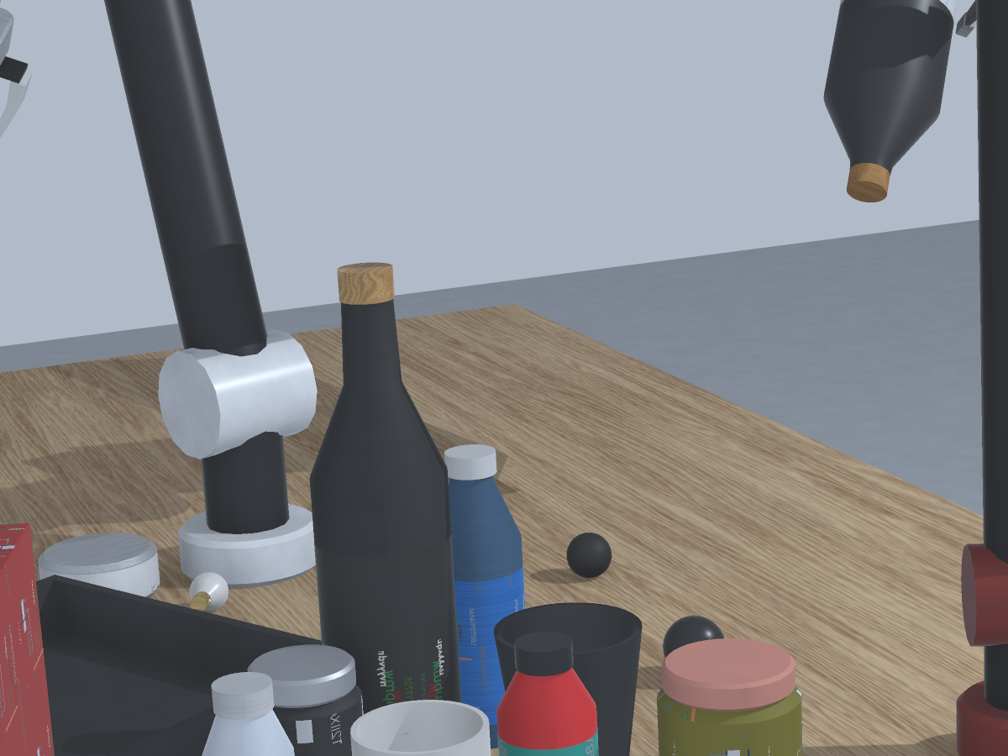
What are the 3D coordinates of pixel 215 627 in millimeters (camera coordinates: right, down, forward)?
(-186, 161, 1438)

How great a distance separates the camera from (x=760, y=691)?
1133 millimetres

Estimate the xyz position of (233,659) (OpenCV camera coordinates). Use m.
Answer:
(-0.175, 0.182, 1.434)

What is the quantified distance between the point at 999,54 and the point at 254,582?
2.300ft

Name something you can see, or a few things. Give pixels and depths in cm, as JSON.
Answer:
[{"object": "can", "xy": [105, 562], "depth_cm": 158.3}]

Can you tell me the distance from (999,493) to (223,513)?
63.2 centimetres

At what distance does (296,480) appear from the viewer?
1.89 m

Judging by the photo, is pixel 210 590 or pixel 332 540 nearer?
pixel 332 540

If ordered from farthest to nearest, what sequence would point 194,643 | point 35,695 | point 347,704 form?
point 194,643, point 347,704, point 35,695

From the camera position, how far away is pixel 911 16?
1.66 metres

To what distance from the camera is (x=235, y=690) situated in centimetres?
109.1

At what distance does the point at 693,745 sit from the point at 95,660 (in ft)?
1.65

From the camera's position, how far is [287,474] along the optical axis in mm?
1908

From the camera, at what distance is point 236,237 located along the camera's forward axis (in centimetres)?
161.8

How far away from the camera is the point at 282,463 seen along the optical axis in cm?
164.6

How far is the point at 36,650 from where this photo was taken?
42.45 inches

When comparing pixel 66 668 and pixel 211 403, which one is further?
pixel 211 403

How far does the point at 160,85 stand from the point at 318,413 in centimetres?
56.8
